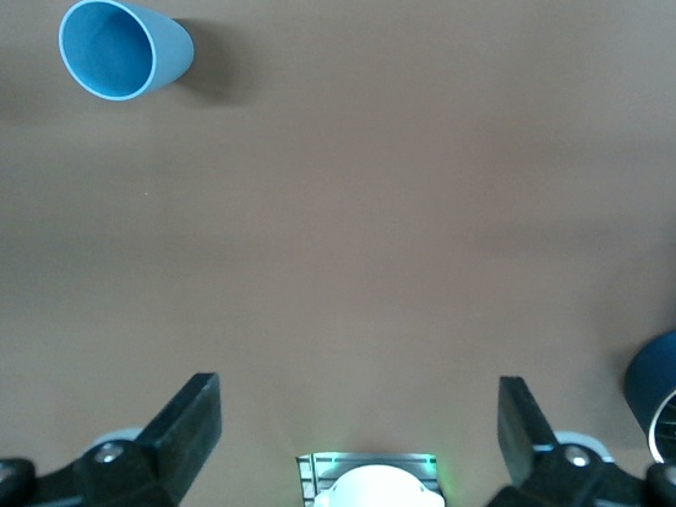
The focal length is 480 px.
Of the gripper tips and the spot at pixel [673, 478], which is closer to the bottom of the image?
the spot at pixel [673, 478]

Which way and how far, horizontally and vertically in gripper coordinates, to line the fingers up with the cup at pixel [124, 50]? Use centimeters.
left 24.4 cm; up 18.2 cm

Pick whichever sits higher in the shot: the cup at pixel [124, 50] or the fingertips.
the cup at pixel [124, 50]

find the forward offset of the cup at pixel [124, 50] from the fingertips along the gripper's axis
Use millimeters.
~309 mm

